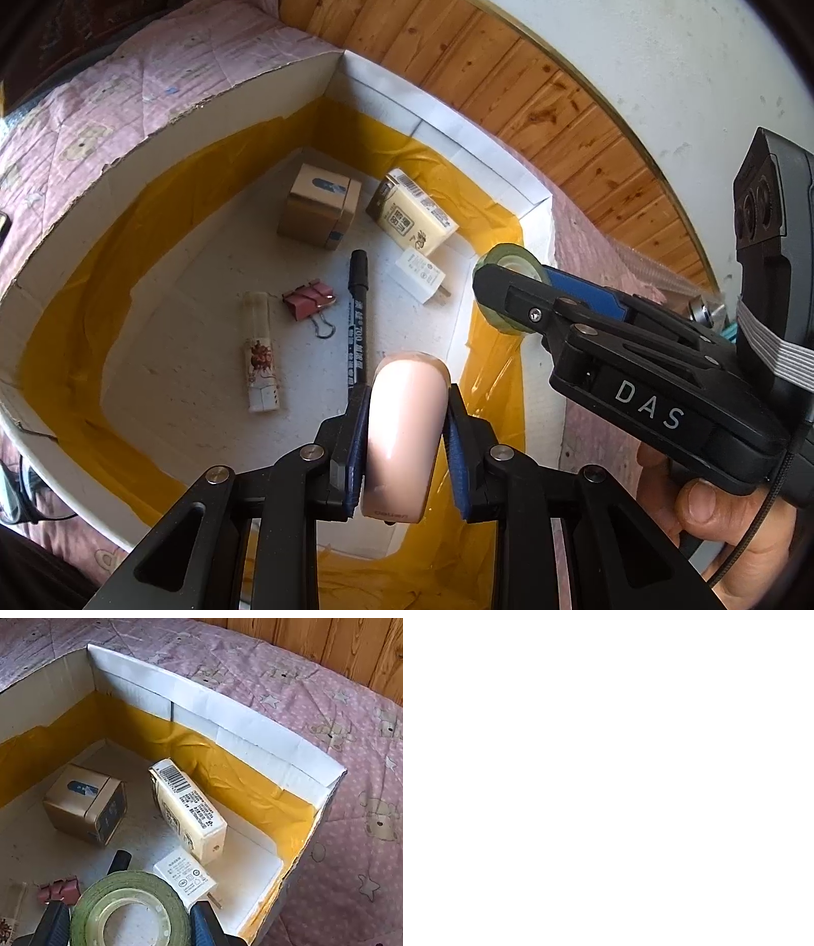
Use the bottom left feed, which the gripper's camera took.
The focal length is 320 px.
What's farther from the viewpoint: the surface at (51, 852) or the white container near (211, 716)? the surface at (51, 852)
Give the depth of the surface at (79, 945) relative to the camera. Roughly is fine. approx. 10 centimeters
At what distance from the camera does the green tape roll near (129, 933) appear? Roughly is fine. approx. 21 centimeters
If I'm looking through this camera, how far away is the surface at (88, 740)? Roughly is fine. approx. 31 centimeters
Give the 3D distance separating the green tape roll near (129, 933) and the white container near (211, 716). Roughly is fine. approx. 17 centimeters
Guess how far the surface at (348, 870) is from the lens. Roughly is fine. approx. 27 centimeters
